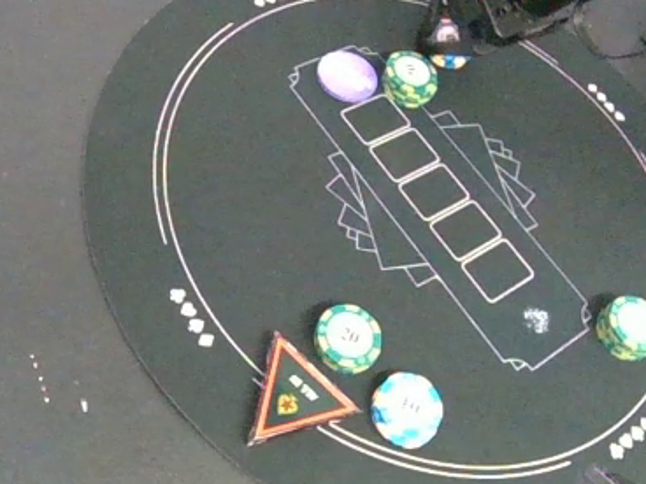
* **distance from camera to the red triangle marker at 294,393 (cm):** 39.0
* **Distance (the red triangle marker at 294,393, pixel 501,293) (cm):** 17.0
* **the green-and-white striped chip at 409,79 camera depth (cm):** 52.9
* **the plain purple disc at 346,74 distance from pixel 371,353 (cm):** 22.6
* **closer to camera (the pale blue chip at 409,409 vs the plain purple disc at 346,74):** pale blue chip
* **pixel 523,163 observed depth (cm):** 54.3
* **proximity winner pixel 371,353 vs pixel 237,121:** pixel 371,353
